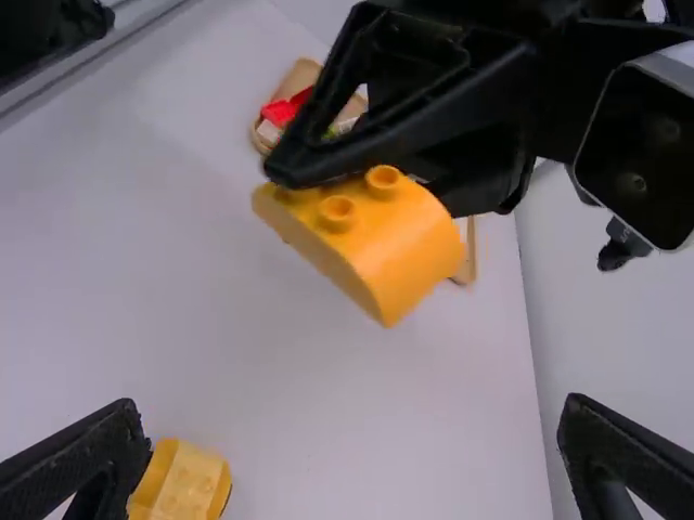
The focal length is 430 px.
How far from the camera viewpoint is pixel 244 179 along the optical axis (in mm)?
471

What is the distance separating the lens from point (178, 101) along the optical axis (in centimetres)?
47.5

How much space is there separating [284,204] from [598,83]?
110mm

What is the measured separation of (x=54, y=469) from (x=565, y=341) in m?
0.676

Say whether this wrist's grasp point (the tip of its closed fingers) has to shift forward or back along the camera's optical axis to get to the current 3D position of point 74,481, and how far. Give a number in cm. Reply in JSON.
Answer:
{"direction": "back", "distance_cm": 2.2}

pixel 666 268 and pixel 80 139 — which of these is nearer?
pixel 80 139

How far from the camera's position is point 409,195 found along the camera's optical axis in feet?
0.367

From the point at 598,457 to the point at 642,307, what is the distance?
59.0 cm

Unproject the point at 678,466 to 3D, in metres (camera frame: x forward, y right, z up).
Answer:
(0.062, 0.049, -0.030)

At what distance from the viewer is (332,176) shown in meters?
0.112

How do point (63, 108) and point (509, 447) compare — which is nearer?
point (63, 108)

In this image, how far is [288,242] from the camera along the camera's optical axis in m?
0.135

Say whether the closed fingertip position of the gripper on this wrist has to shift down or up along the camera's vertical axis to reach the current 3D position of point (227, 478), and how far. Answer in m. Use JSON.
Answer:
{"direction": "down", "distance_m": 0.107}

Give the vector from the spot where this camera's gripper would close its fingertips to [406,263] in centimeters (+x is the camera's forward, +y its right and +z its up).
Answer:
(1.3, 1.4, 3.5)

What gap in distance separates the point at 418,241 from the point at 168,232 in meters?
0.330

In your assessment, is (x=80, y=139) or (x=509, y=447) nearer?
(x=80, y=139)

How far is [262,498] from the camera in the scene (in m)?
0.313

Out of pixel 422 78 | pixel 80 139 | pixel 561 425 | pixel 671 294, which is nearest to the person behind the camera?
pixel 561 425

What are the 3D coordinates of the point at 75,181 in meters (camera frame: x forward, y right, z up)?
(0.358, -0.232, 0.071)

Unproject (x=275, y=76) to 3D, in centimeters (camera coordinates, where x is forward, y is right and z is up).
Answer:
(61.6, -10.5, 27.5)

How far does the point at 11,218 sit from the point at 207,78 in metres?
0.298

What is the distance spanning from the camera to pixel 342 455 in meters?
0.366

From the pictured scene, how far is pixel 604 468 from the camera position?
0.078m

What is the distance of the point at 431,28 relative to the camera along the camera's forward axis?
131 mm

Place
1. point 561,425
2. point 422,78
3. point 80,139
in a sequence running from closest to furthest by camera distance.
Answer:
point 561,425, point 422,78, point 80,139

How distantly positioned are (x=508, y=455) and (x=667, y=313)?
10.72 inches

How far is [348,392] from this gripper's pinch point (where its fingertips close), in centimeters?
32.2
